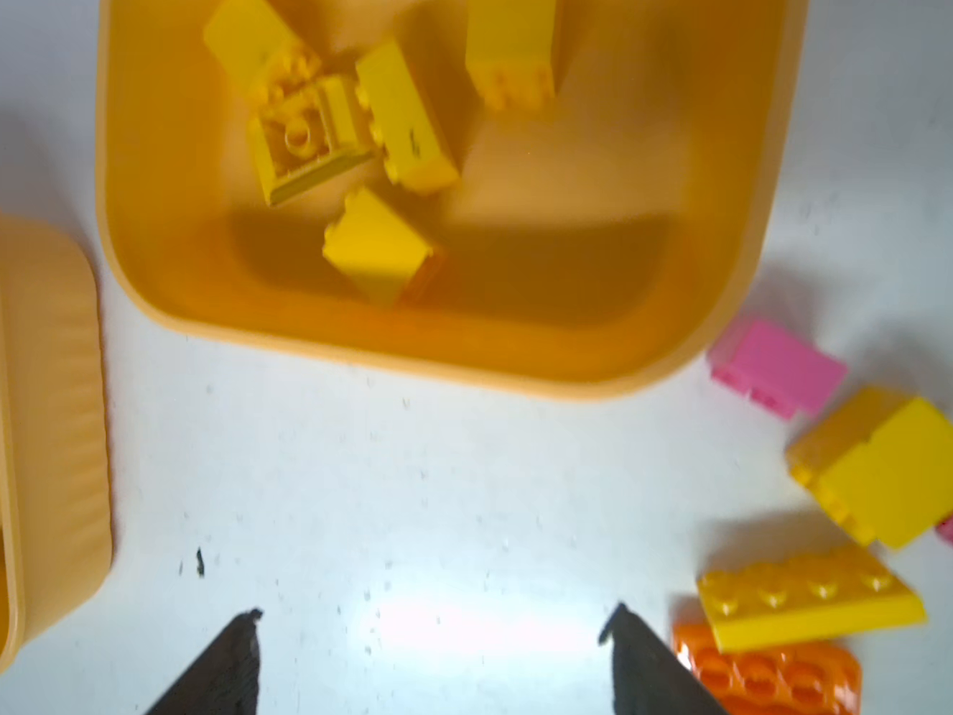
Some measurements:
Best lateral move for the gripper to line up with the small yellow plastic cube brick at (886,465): right.
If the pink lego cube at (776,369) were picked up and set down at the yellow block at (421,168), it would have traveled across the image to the left.
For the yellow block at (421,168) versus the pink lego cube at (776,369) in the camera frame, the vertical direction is up.
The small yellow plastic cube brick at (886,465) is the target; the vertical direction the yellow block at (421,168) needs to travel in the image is down.
